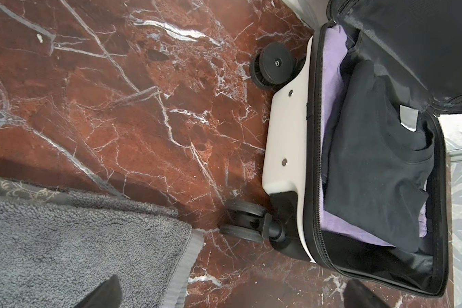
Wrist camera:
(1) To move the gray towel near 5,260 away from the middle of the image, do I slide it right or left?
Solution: left
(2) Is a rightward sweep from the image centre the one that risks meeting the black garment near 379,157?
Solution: yes
